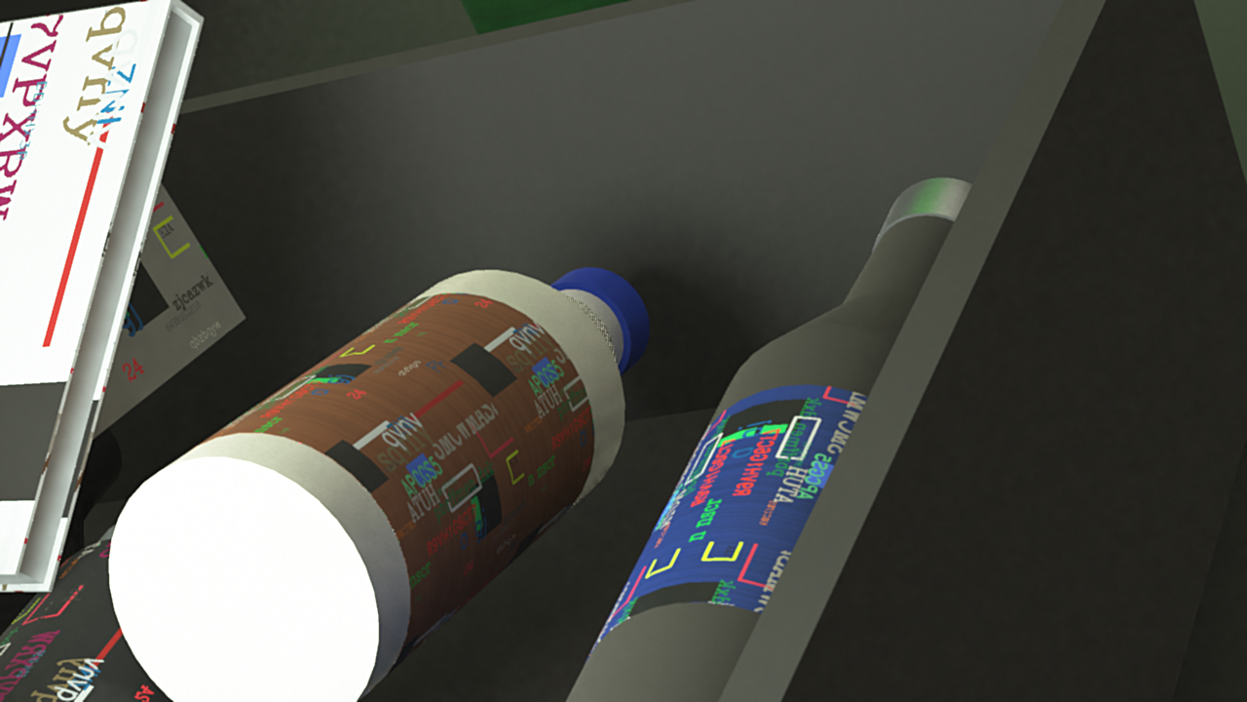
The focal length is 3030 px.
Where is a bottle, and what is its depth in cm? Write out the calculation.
Position in the image: (376, 489)
Edge pixels: (312, 368), (472, 598)
Size in pixels = √((472 − 312)² + (598 − 368)²) = 280 px
Physical size ≈ 6.2 cm
Depth = focal length × physical size / size in pixels = 3030 × 6.2 / 280 = 67.1 cm
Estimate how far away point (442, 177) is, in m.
0.83
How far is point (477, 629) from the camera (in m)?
0.77
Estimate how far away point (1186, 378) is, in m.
0.69
